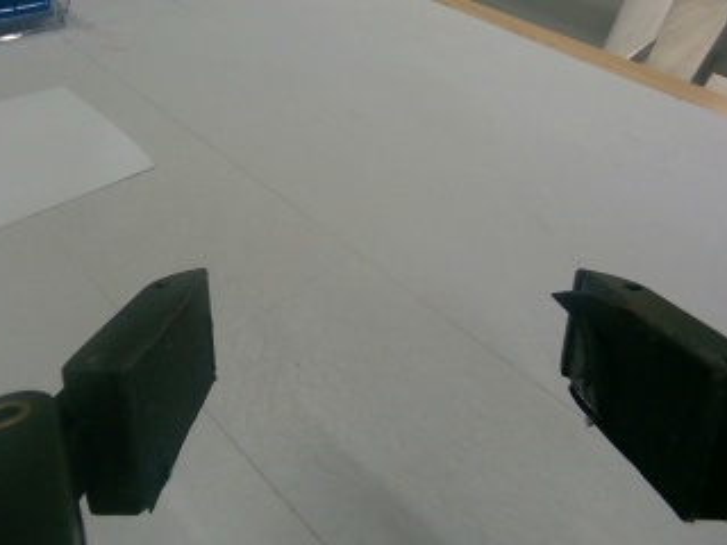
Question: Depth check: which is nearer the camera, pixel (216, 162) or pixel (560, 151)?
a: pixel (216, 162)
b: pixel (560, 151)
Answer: a

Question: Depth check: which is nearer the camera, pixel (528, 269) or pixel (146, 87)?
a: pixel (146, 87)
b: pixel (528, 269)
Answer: b

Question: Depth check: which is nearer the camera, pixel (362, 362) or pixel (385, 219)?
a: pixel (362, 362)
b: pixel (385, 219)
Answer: a

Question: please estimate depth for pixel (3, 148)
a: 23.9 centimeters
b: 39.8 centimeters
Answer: a

